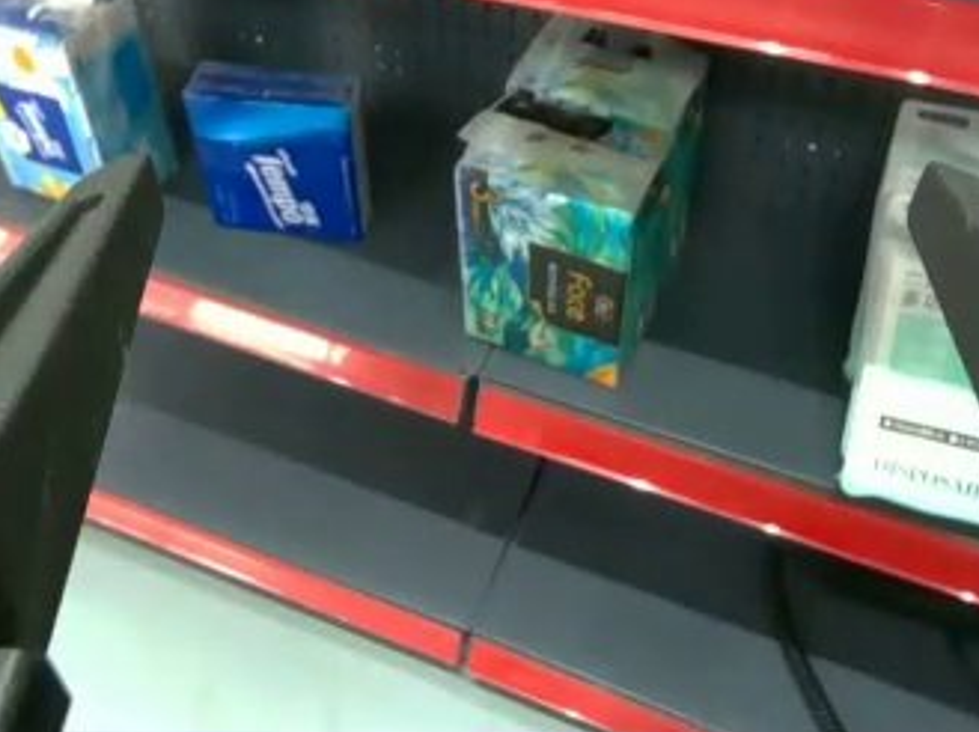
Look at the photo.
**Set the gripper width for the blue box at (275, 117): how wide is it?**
141 mm.

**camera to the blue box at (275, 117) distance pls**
798 mm.

